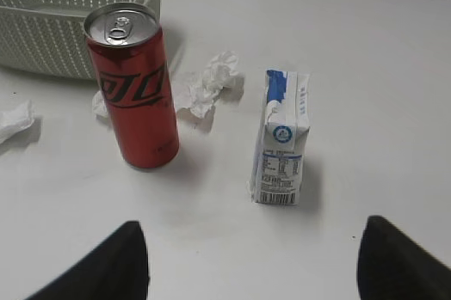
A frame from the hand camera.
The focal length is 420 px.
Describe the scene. A red can and a small white and blue carton stand upright on a pale surface. Crumpled white tissue lies near the can, and part of a light-colored basket shows at the top left. Two dark gripper fingers reach in from the bottom corners.
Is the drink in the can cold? Can't tell from the photo.
what's the side-to-side gap from the fingers to the milk at (281,139)
Report lengths in meters. Digits only. Use signs: + is right. 0.023
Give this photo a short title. Can and carton on a table
